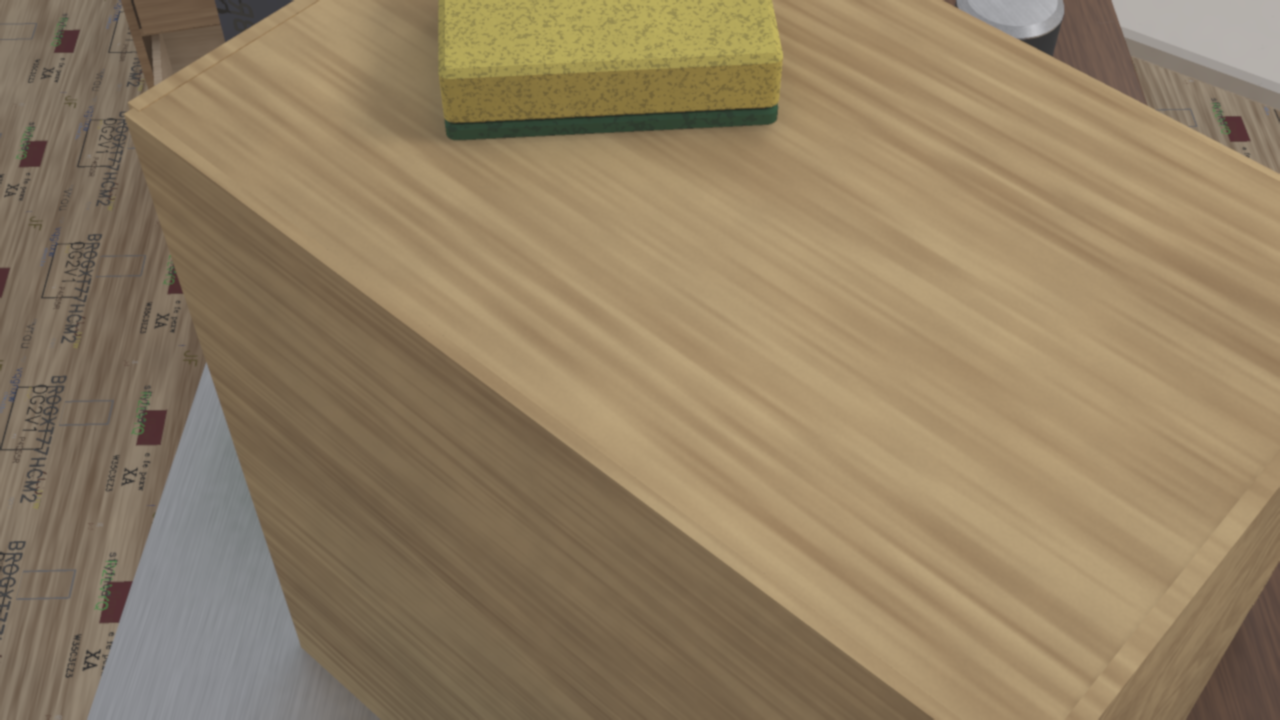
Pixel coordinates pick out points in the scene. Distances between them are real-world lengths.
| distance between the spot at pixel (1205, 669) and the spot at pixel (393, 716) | 32.4 cm |
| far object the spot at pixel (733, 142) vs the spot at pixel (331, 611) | the spot at pixel (331, 611) |
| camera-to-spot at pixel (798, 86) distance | 47.3 cm |
